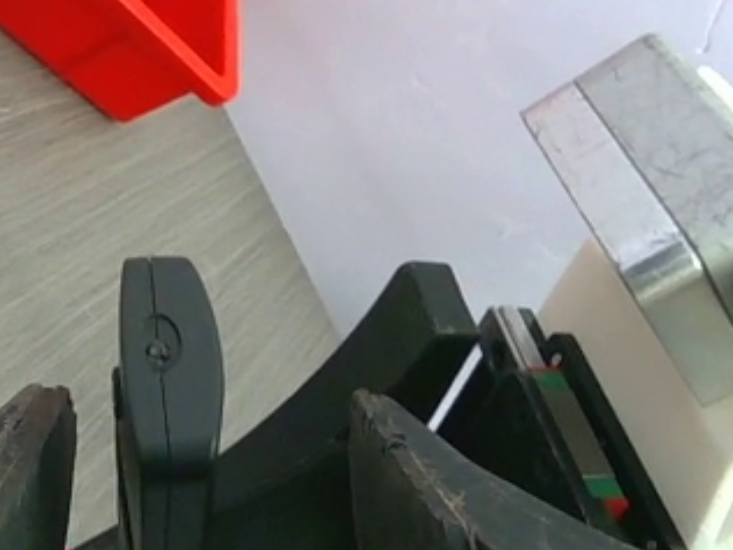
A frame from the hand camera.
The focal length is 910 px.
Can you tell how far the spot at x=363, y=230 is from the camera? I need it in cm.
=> The spot at x=363, y=230 sits about 75.5 centimeters away.
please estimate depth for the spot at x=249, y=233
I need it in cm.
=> Estimated at 64.4 centimeters.
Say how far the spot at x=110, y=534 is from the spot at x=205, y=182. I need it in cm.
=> About 44.2 centimeters apart.
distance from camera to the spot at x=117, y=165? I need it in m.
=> 0.527 meters.
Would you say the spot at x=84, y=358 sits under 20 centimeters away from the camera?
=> Nope
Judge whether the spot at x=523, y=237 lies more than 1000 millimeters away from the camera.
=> Nope
